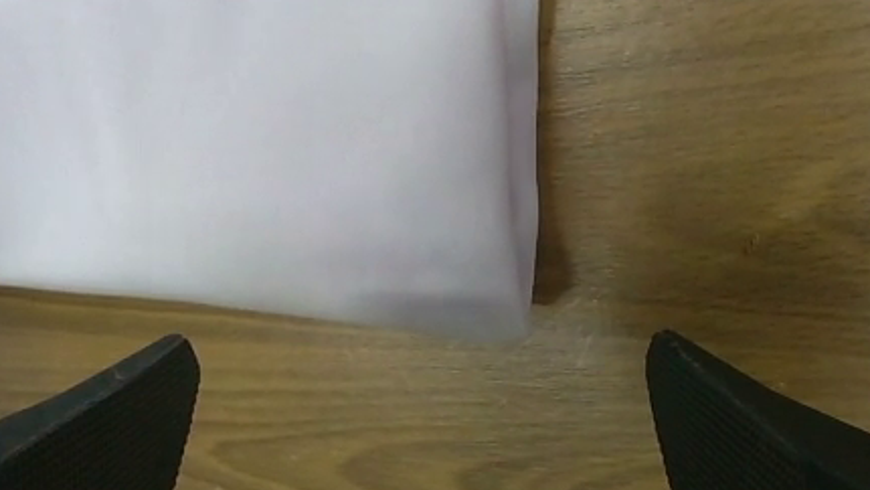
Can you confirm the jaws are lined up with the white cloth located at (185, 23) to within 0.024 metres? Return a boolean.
False

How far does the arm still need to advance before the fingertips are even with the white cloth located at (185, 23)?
Along where the gripper points, the separation between its tips and the white cloth located at (185, 23) is 0.083 metres.

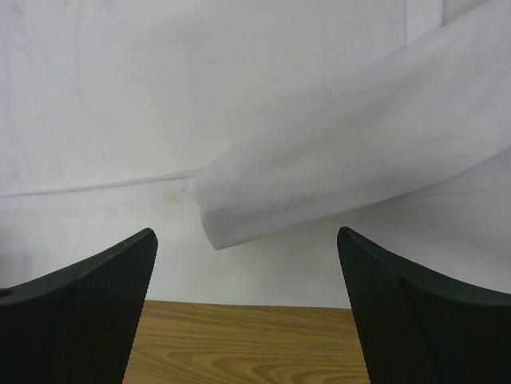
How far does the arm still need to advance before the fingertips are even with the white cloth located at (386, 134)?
Along where the gripper points, the separation between its tips and the white cloth located at (386, 134) is 0.036 metres.

